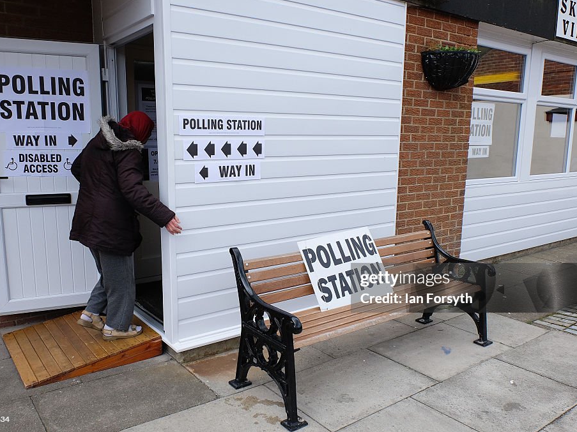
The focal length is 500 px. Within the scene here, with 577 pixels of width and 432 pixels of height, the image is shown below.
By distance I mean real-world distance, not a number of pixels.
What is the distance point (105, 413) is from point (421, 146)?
3.82m

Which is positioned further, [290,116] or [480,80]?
[480,80]

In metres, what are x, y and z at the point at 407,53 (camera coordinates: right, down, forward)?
(1.16, -1.59, 4.87)

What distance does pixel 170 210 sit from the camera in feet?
11.2

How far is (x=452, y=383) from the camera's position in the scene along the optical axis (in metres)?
3.51

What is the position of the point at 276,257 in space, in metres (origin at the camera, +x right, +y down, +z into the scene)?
(-0.08, 0.29, 3.43)

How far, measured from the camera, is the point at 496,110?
642cm

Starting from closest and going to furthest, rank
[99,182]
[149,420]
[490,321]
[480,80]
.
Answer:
[149,420], [99,182], [490,321], [480,80]

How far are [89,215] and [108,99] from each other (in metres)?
1.26

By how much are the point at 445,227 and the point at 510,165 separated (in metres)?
1.87

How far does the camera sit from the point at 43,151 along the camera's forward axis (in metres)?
4.08

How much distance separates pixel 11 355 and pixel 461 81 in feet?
15.6

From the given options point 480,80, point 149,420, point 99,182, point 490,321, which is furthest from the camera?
point 480,80

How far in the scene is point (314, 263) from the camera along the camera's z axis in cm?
358

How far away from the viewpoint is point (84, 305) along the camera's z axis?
14.4 feet

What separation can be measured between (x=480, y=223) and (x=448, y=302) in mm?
2475

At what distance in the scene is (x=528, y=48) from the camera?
6.62m

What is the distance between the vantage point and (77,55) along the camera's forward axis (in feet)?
13.4

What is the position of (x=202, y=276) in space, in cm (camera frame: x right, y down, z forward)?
(-65, 45, 373)

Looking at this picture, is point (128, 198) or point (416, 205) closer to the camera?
point (128, 198)

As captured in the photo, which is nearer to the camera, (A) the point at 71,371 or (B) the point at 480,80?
(A) the point at 71,371

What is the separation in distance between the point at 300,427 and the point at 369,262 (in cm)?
141

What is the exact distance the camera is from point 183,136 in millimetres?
3475
